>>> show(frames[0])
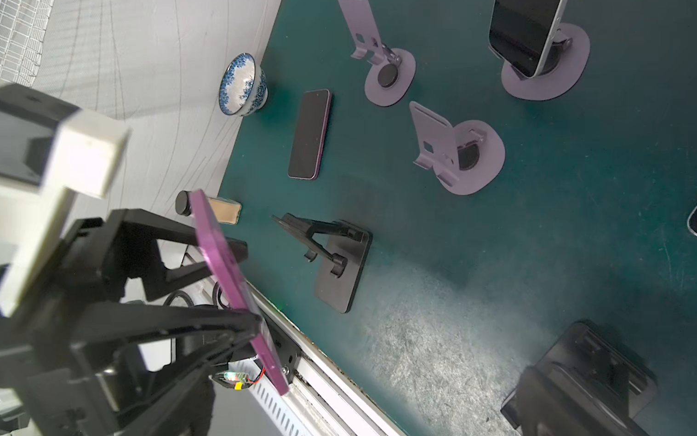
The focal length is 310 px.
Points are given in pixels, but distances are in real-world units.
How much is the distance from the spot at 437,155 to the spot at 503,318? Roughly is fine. 18 centimeters
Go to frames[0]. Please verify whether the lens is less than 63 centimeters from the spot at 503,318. yes
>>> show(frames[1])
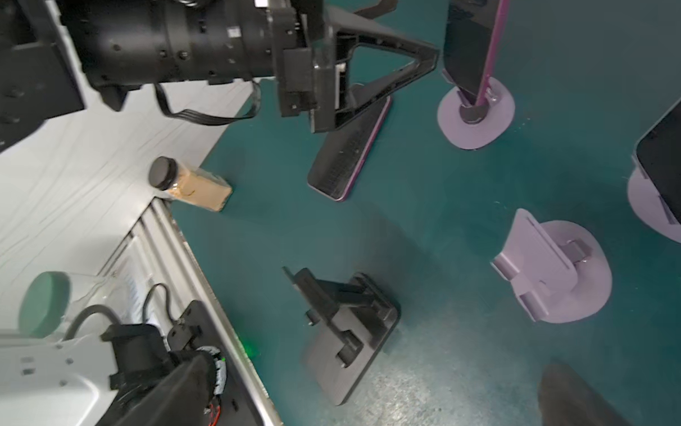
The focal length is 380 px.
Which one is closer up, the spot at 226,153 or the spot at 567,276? the spot at 567,276
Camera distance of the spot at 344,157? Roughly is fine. 50 centimeters
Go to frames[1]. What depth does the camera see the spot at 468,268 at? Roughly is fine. 39 centimeters
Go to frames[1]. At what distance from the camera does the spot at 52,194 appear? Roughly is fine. 61 centimeters
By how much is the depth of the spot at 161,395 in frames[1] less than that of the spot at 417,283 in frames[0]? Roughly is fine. 30 centimeters
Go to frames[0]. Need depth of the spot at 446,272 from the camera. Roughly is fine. 37 centimeters
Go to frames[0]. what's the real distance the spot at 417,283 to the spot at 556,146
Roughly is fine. 21 centimeters
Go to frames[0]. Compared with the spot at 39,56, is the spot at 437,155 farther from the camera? no
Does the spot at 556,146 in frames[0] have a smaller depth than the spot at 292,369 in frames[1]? yes
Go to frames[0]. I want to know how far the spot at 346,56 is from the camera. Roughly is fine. 53 centimeters
